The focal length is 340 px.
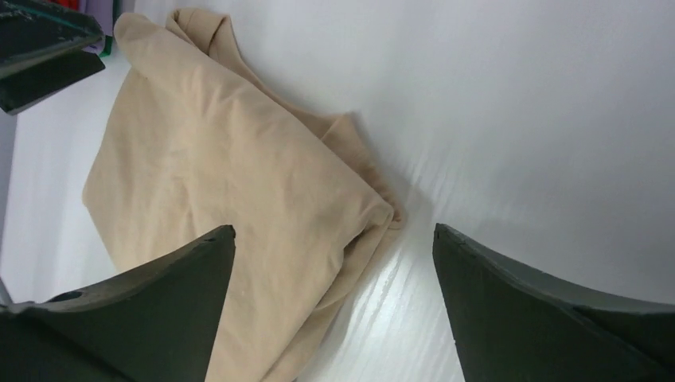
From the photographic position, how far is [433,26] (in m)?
0.180

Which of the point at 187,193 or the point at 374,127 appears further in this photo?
the point at 187,193

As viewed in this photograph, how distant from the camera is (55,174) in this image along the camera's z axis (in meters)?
0.490

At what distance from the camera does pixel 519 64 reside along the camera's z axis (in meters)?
0.157

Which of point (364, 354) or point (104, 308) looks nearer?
point (104, 308)

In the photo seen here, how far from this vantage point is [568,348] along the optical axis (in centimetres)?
6.3

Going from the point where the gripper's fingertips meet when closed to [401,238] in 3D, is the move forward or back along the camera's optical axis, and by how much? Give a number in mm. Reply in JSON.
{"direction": "forward", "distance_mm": 39}

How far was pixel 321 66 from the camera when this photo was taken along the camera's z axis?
0.221 metres

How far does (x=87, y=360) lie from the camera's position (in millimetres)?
62

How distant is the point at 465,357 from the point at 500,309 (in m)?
0.035

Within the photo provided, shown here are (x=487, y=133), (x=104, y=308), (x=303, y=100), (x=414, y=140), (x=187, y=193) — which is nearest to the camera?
(x=104, y=308)

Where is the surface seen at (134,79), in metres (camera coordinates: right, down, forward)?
(-0.169, -0.095, 0.287)

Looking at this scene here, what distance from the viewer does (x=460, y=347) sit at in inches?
4.64

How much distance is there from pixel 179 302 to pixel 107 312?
0.102 feet

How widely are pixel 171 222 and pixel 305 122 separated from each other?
0.143m

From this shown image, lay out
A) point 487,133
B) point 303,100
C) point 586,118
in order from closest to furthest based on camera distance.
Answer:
point 586,118 < point 487,133 < point 303,100

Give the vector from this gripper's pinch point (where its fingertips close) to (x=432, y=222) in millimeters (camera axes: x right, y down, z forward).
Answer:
(51, -2, 29)

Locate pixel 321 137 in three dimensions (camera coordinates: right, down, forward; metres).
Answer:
(-0.009, -0.034, 0.212)

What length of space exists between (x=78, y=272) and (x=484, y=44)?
1.705ft

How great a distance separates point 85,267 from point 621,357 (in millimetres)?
522

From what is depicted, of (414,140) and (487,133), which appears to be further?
(414,140)

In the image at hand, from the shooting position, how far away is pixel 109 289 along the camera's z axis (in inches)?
3.10

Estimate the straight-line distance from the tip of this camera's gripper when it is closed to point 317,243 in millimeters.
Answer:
50

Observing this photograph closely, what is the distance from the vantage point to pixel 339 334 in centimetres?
21.1

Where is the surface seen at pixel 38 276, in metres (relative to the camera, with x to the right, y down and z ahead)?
(-0.462, 0.131, 0.529)

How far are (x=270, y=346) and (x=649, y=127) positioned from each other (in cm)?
22.6

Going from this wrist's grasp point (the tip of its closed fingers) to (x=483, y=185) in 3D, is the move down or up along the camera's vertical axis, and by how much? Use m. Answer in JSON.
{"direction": "up", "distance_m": 0.021}
